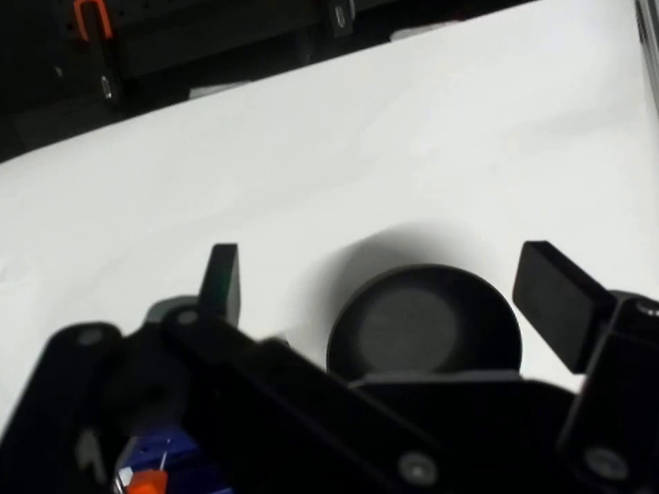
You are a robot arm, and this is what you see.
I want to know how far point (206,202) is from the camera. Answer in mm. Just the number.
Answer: 448
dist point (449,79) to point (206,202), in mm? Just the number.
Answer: 242
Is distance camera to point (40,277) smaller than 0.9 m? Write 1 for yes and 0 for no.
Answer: 1
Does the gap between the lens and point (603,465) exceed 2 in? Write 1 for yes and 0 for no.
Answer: 1
